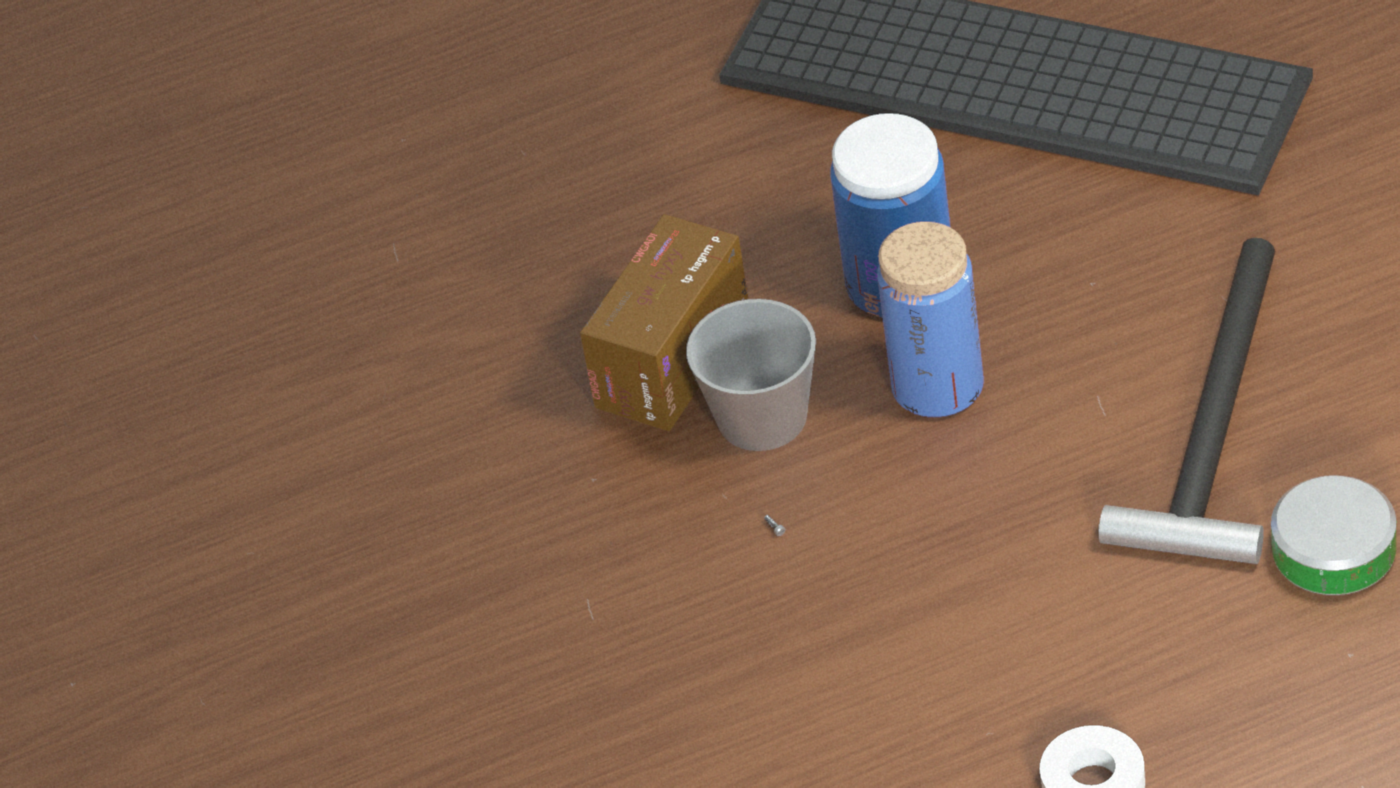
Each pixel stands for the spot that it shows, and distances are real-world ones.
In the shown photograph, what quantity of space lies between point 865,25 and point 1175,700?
27.52 inches

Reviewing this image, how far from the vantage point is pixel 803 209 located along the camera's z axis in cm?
353.5

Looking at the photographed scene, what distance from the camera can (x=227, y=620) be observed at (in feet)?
10.91

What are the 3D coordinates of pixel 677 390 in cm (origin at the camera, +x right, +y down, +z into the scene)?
(-1.6, -0.3, 339.0)

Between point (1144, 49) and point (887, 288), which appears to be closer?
point (887, 288)

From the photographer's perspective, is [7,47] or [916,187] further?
[7,47]

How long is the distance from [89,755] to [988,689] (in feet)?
2.04

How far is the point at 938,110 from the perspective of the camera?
3.57 meters

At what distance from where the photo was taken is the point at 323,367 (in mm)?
3483

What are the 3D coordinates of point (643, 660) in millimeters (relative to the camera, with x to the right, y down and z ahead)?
(-39, 184, 3257)

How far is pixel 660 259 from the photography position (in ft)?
11.16

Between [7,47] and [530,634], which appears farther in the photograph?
[7,47]

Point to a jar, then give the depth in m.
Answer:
[882,193], 3.350 m

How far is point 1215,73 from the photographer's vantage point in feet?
11.67

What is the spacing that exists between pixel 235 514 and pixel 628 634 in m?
0.32

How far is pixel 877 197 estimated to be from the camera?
3.35 m

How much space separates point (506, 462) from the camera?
11.146 feet

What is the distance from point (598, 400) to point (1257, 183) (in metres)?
0.52

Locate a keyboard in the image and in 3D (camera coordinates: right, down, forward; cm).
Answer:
(1030,83), at (25.1, -23.6, 357.8)
